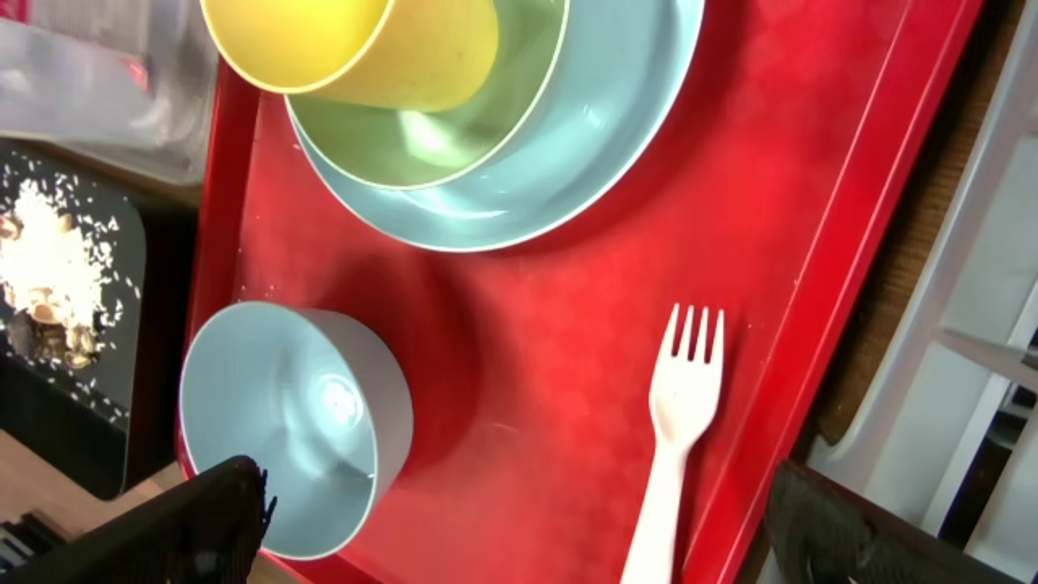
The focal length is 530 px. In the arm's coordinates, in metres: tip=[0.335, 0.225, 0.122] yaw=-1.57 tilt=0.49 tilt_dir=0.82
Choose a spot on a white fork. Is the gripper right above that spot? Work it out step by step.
White fork: pixel (686, 378)
Spot straight below the gripper: (628, 347)
Error right in the picture ~ 0.024 m
Error up in the picture ~ -0.010 m
Picture right, in the arm's axes = (cos(yaw), sin(yaw)) = (cos(-1.57), sin(-1.57)) = (0.001, -1.000)
Picture up, in the arm's axes = (-sin(yaw), cos(yaw)) = (1.000, 0.001)
Move = error right * picture right + error up * picture up = 0.024 * (0.001, -1.000) + (-0.010) * (1.000, 0.001) = (-0.010, -0.024) m
Target = tip + move = (0.335, 0.225) + (-0.010, -0.024) = (0.325, 0.201) m
Length of the move = sqrt((-0.010)**2 + (-0.024)**2) = 0.026 m
Lined up (within 0.02 m)? 0.026 >= 0.02, so no
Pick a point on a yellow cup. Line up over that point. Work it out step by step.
Yellow cup: pixel (383, 54)
Spot straight below the gripper: (628, 347)
Error right in the picture ~ -0.056 m
Error up in the picture ~ 0.094 m
Picture right, in the arm's axes = (cos(yaw), sin(yaw)) = (cos(-1.57), sin(-1.57)) = (0.001, -1.000)
Picture up, in the arm's axes = (-sin(yaw), cos(yaw)) = (1.000, 0.001)
Move = error right * picture right + error up * picture up = -0.056 * (0.001, -1.000) + 0.094 * (1.000, 0.001) = (0.094, 0.056) m
Target = tip + move = (0.335, 0.225) + (0.094, 0.056) = (0.429, 0.281) m
Length of the move = sqrt(0.094**2 + 0.056**2) = 0.109 m
Lined up before moving (within 0.02 m)? 0.109 >= 0.02, so no
